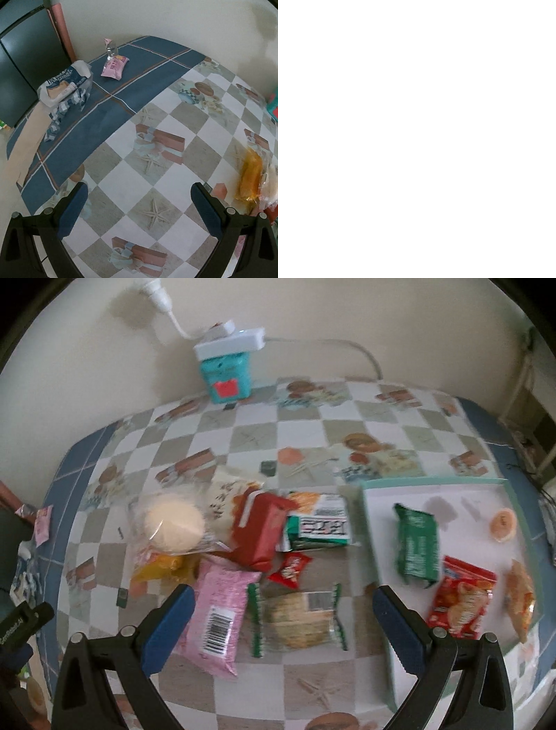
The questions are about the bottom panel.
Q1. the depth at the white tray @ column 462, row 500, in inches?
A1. 8.2 inches

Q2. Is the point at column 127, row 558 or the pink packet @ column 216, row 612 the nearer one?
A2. the pink packet @ column 216, row 612

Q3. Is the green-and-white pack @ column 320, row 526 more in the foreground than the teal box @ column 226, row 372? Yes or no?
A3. yes

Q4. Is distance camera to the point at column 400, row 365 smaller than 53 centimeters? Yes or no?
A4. yes

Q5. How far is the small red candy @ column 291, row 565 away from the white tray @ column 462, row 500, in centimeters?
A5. 24.5 centimeters

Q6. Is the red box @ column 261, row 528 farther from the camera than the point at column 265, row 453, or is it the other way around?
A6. the point at column 265, row 453

